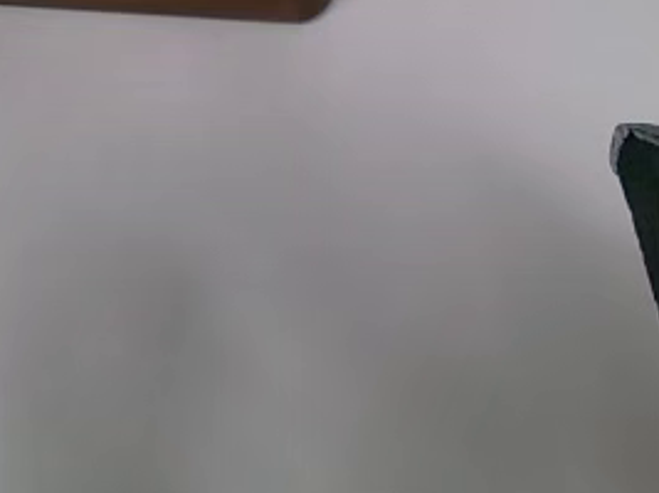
Input: distance camera pixel x=166, y=166
Report lengths in centimetres. Number only.
Output: 17.2
Input: In the actual world, pixel x=373, y=48 is how far from pixel x=354, y=114, in centimetres? Number only.
Output: 1.9
Input: Need depth of pixel x=112, y=149 from the camera. Report lengths in centimetres. Number only.
Output: 17.3
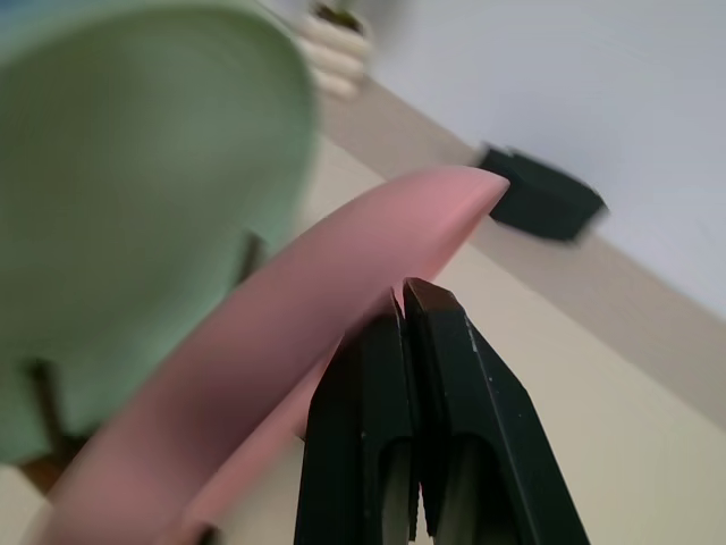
Input: distance camera pixel x=599, y=223
Report lengths in centimetres. Number only.
Output: 56.1
Input: In the actual world, pixel x=278, y=355 is how far from pixel x=599, y=223, in centimetres? Number only.
Output: 58.8
Input: Need depth of pixel x=258, y=346 from the camera. Report lengths in centimetres. Number only.
Output: 7.4
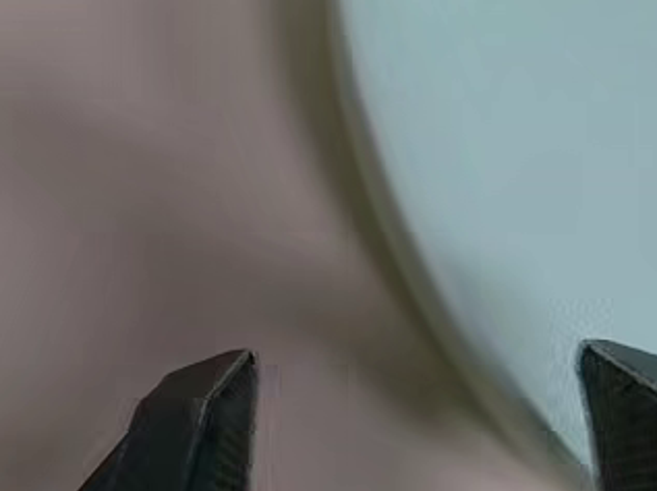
Input: distance camera pixel x=492, y=59
Report lengths in centimetres. Number only.
Output: 15.1
Input: In the actual world, pixel x=436, y=73 is how far from pixel x=369, y=405, in centimetres? Number only.
Output: 6.0
Input: Need depth of pixel x=436, y=73 from the camera. Report lengths in centimetres. Number only.
Output: 14.4
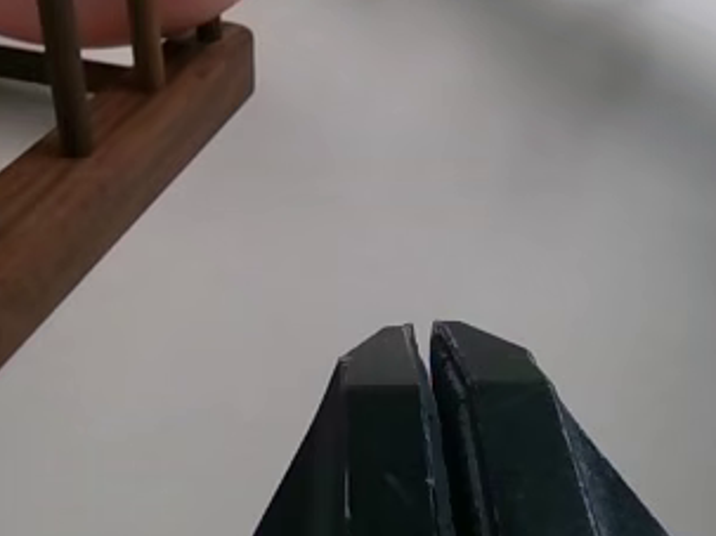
Input: distance camera pixel x=577, y=501
Report lengths in centimetres. Number only.
Output: 6.9
Input: In the actual world, pixel x=379, y=527 is how far from pixel x=150, y=414, in centimetres? Number only.
Output: 12.1
Input: Need depth of pixel x=150, y=414 from the camera. Report lengths in centimetres. Number only.
Output: 17.9
